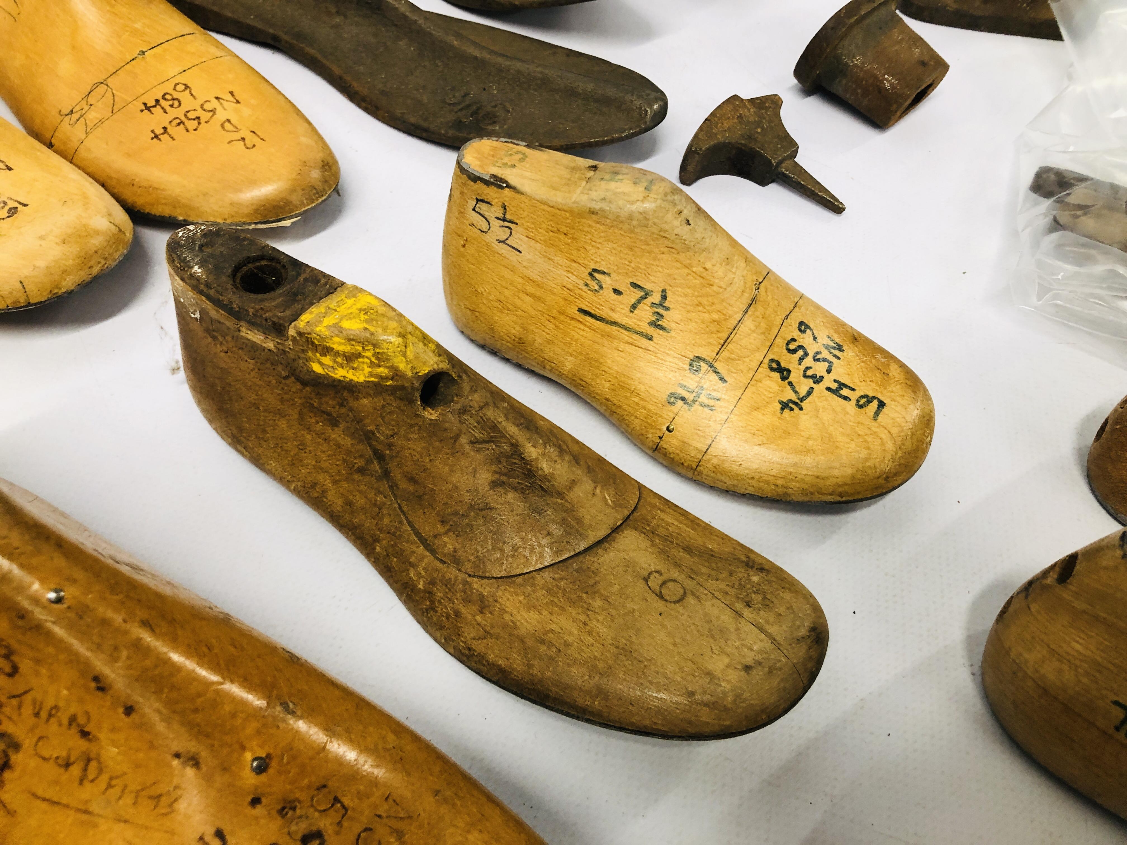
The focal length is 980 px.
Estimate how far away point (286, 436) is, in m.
0.34
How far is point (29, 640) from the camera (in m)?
0.27
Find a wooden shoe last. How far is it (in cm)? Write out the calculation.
Pixel: (488, 506)
Opposite edges: (168, 258), (781, 713)
Size in the image = sqrt((781 - 168)^2 + (713 - 258)^2) = 763 px
Actual size ≈ 25.0 cm
Depth = focal length * actual size / size in the image = 980 * 25.0 / 763 = 32.1 cm
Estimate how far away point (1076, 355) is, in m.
0.46
